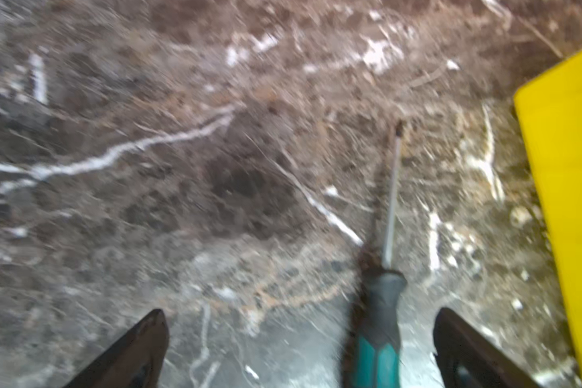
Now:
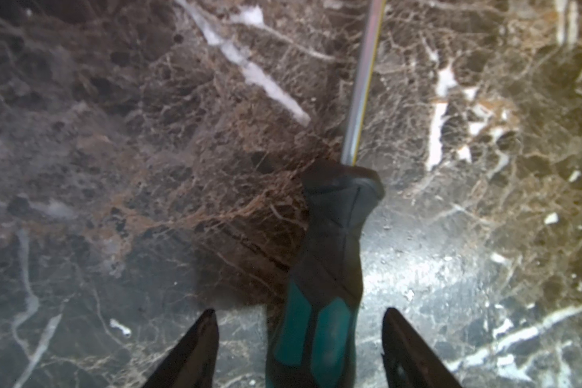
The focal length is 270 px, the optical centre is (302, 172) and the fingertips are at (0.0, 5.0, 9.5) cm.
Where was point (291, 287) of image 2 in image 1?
[360, 340]
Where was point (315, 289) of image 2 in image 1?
[375, 340]
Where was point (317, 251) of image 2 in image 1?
[373, 318]
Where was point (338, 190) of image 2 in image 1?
[383, 282]
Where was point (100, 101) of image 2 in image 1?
[256, 233]
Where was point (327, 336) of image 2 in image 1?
[385, 368]
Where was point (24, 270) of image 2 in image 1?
[204, 330]
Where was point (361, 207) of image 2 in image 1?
[397, 292]
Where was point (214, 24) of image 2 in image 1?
[313, 195]
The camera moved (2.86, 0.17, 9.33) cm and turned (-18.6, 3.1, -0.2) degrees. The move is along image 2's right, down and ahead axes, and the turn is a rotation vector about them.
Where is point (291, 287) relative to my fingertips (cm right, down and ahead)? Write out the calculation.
Same point in image 1: (360, 340)
Lens distortion: small, but non-square pixels can throw off triangulation
Depth by eye: about 8.9 cm
Right of the camera: about -0.3 cm
Down from the camera: about 3.6 cm
From the fingertips = (right, down, depth) - fingertips = (-0.3, 3.6, 8.9) - (0.0, 5.0, 9.5) = (-0.3, -1.4, -0.6) cm
Would closing now pinch that exact spot? maybe
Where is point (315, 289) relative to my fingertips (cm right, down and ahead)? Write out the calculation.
Same point in image 1: (375, 340)
Lens distortion: small, but non-square pixels can throw off triangulation
Depth by eye: about 8.4 cm
Right of the camera: about 0.4 cm
Down from the camera: about 3.4 cm
From the fingertips = (right, down, depth) - fingertips = (0.4, 3.4, 8.4) - (0.0, 5.0, 9.5) = (0.4, -1.6, -1.1) cm
Would closing now pinch that exact spot? no
